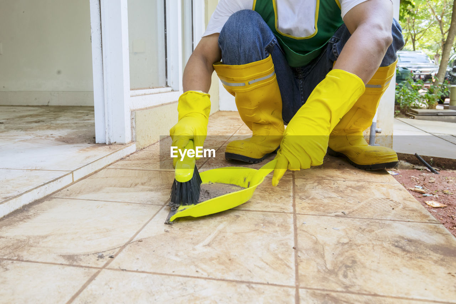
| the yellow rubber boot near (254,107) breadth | 125 mm |
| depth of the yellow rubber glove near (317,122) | 1078 mm |
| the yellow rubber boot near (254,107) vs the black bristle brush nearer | the black bristle brush |
